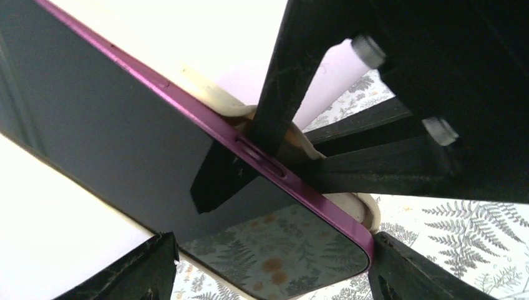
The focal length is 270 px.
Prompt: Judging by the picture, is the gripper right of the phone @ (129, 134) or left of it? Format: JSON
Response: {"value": "right"}

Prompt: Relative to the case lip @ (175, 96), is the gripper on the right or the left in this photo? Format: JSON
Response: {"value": "right"}

